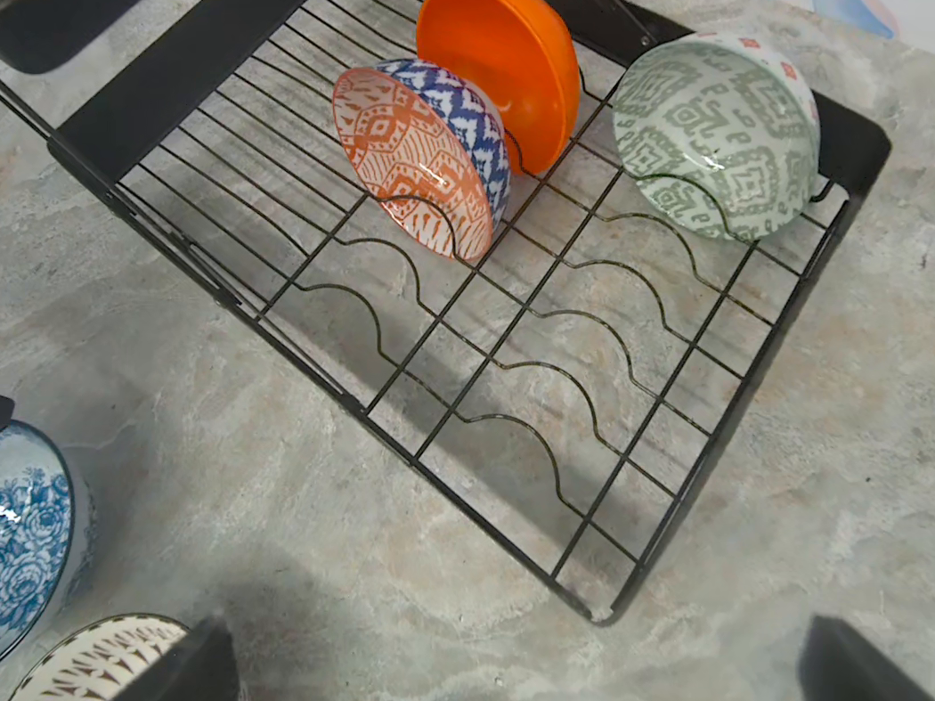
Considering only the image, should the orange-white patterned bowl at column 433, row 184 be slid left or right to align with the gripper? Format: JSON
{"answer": "right"}
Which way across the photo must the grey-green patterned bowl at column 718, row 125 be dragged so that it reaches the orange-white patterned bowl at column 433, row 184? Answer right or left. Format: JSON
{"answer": "left"}
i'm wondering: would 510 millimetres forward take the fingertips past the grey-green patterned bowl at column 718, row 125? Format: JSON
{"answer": true}
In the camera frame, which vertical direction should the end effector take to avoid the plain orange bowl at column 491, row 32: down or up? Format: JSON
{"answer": "down"}
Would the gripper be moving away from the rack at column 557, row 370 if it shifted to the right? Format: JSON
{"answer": false}
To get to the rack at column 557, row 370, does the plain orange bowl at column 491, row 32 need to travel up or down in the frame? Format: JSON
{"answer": "down"}
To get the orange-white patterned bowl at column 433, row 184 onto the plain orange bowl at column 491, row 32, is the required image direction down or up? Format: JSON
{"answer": "up"}
